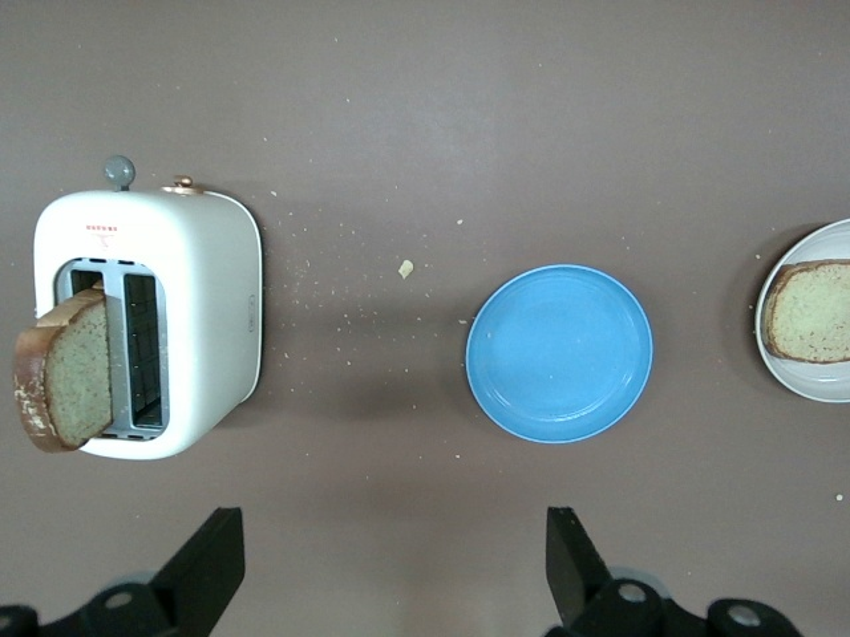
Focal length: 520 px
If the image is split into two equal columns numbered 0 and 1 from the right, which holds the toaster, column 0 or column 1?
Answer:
Column 1
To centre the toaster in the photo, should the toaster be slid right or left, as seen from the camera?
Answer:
Right
